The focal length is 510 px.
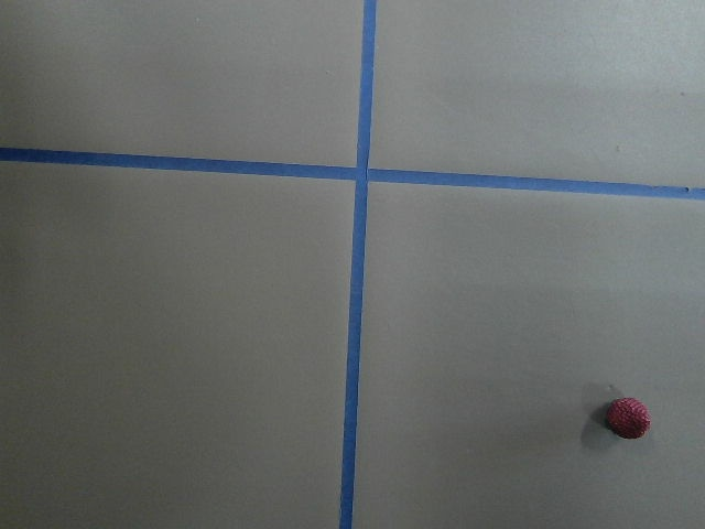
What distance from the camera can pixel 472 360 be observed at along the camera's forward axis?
403 millimetres

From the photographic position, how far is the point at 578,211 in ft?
1.341

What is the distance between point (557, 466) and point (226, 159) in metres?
0.355

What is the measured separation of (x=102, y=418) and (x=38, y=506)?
3.23 inches

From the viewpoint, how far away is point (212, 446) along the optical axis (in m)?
0.391

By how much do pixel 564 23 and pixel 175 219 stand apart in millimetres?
345

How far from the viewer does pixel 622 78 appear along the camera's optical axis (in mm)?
412

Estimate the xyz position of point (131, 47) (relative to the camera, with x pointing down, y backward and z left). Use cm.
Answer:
(-16.9, -39.3, 17.0)

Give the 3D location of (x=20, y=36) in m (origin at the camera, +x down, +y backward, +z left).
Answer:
(-0.176, -0.389, 0.254)

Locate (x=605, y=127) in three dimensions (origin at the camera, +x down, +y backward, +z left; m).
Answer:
(-0.113, -0.411, -0.202)

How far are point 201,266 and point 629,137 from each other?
35.5 centimetres

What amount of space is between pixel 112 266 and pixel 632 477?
440 mm

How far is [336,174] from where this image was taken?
1.310ft

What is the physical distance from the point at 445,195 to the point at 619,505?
283mm

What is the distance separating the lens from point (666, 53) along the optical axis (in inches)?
16.30

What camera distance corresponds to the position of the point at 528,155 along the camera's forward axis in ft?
1.336

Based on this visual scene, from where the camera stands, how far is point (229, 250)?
394mm

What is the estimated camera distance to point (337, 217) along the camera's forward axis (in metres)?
0.399
